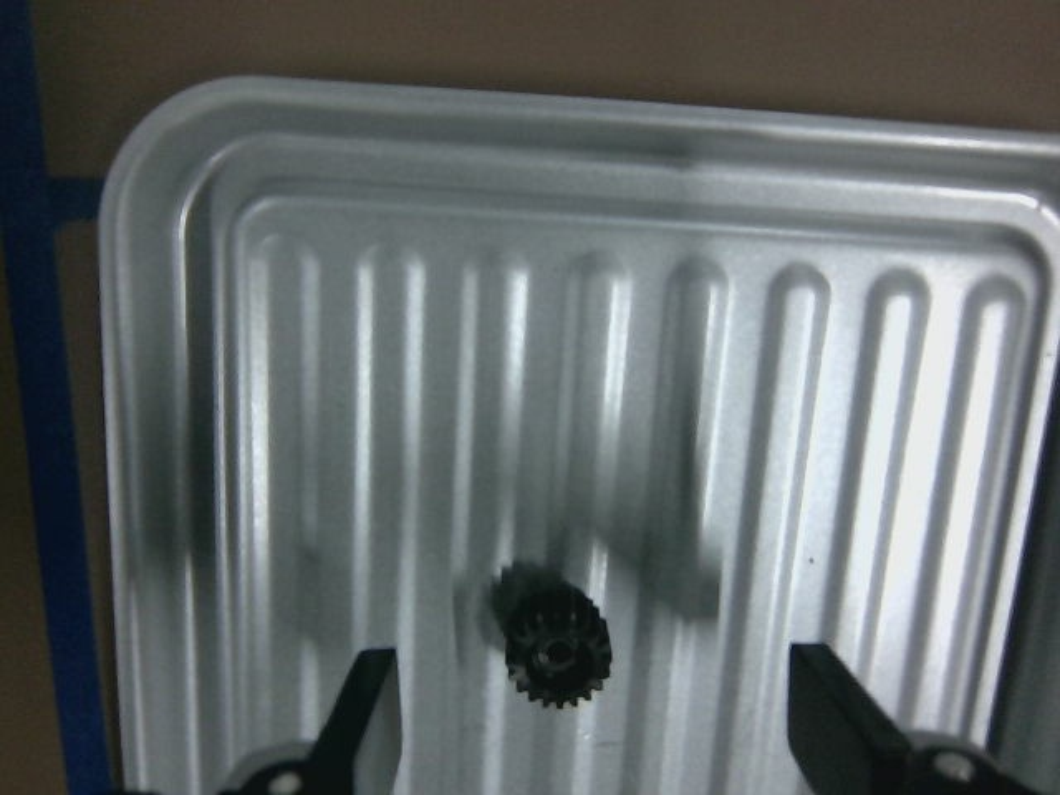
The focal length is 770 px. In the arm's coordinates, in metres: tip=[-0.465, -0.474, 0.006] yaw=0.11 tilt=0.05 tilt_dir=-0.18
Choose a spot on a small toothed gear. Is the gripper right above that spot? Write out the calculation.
Small toothed gear: at (557, 650)
Going straight down, the gripper lands at: (590, 674)
Offset right in the image: about -0.007 m
Offset up in the image: about 0.008 m
Image right, in the arm's axes = (cos(yaw), sin(yaw)) = (cos(0.11), sin(0.11)) = (0.994, 0.110)
Image up, in the arm's axes = (-sin(yaw), cos(yaw)) = (-0.110, 0.994)
Move = offset right * image right + offset up * image up = -0.007 * (0.994, 0.110) + 0.008 * (-0.110, 0.994) = (-0.008, 0.007) m
Target = tip + move = (-0.465, -0.474) + (-0.008, 0.007) = (-0.473, -0.467) m
Length of the move = sqrt((-0.008)^2 + 0.007^2) = 0.011 m
Lined up (within 0.02 m)? 0.011 < 0.02, so yes
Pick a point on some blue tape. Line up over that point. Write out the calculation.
Blue tape: at (27, 219)
Going straight down, the gripper lands at: (590, 674)
Offset right in the image: about -0.106 m
Offset up in the image: about 0.096 m
Image right, in the arm's axes = (cos(yaw), sin(yaw)) = (cos(0.11), sin(0.11)) = (0.994, 0.110)
Image up, in the arm's axes = (-sin(yaw), cos(yaw)) = (-0.110, 0.994)
Move = offset right * image right + offset up * image up = -0.106 * (0.994, 0.110) + 0.096 * (-0.110, 0.994) = (-0.116, 0.084) m
Target = tip + move = (-0.465, -0.474) + (-0.116, 0.084) = (-0.581, -0.390) m
Length of the move = sqrt((-0.116)^2 + 0.084^2) = 0.143 m
Lined up before moving (within 0.02 m)? 0.143 >= 0.02, so no
